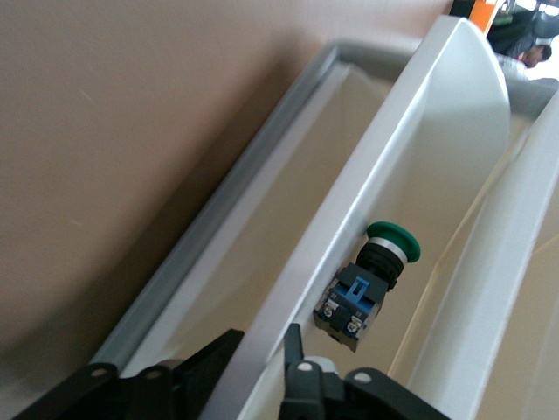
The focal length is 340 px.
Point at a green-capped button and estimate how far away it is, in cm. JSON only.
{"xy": [387, 231], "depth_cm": 22.5}
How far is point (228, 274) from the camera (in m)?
0.20
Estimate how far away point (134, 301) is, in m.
0.19
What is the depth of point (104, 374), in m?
0.10
